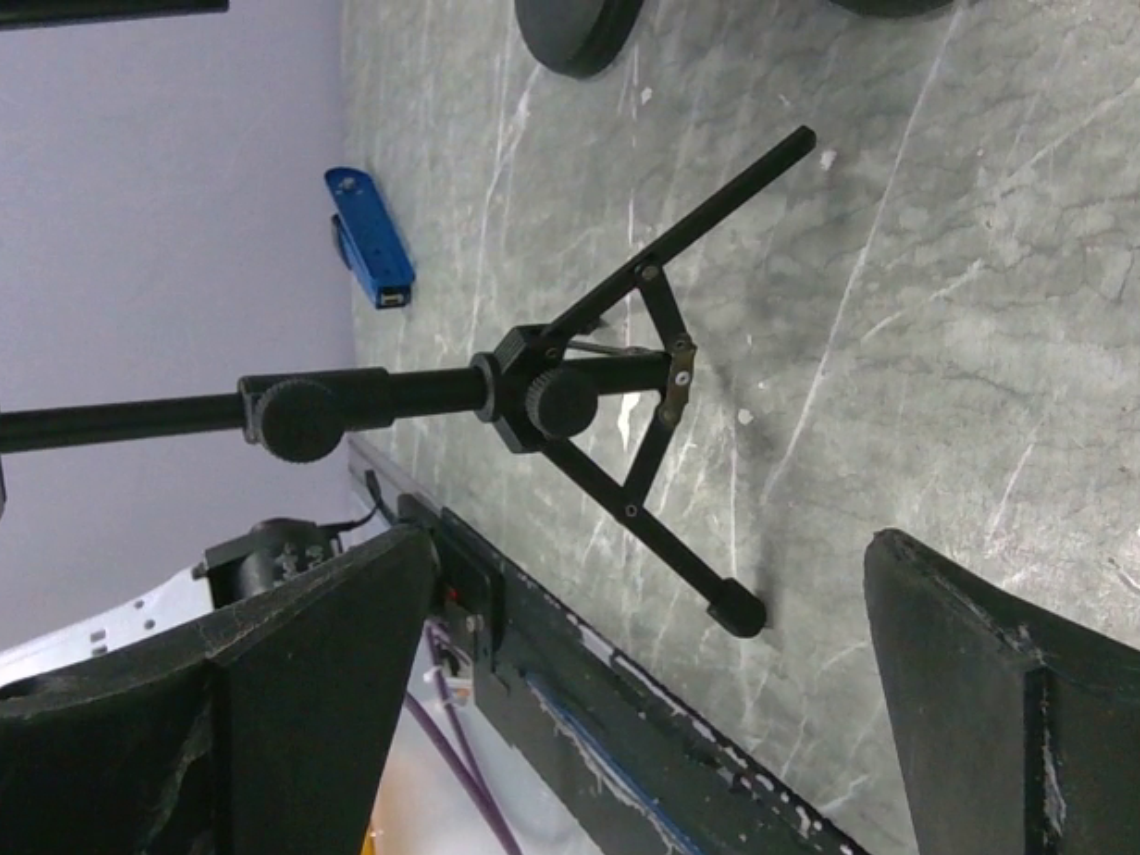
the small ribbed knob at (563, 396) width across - 22 mm
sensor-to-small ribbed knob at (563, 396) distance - 240 mm
